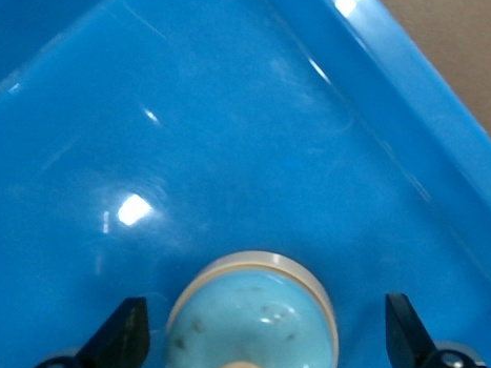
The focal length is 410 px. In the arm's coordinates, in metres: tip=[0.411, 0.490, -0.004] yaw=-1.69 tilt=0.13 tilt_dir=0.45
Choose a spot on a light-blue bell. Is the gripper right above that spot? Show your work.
Light-blue bell: pixel (254, 332)
Going straight down, the gripper lands at: (266, 303)
Offset right in the image ~ 0.001 m
Offset up in the image ~ 0.005 m (measured in the arm's xy plane; from this camera angle, the point appears below the landing spot)
Image right, in the arm's axes = (cos(yaw), sin(yaw)) = (cos(-1.69), sin(-1.69)) = (-0.119, -0.993)
Image up, in the arm's axes = (-sin(yaw), cos(yaw)) = (0.993, -0.119)
Move = offset right * image right + offset up * image up = 0.001 * (-0.119, -0.993) + 0.005 * (0.993, -0.119) = (0.005, -0.002) m
New position = tip + move = (0.411, 0.490) + (0.005, -0.002) = (0.416, 0.488) m
Distance to move = sqrt(0.005**2 + (-0.002)**2) = 0.005 m
Lined up (within 0.02 m)? 0.005 < 0.02, so yes
